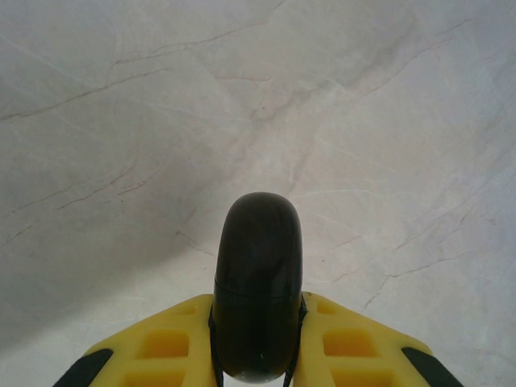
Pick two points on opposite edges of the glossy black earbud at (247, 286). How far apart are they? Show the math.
Physical span ≈ 1.9 cm
Edge pixels: (215, 283), (300, 292)
Span in the image = √((300 - 215)² + (292 - 283)²) = 85 px
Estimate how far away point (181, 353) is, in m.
0.068
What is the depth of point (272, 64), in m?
0.151
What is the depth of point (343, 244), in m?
0.174
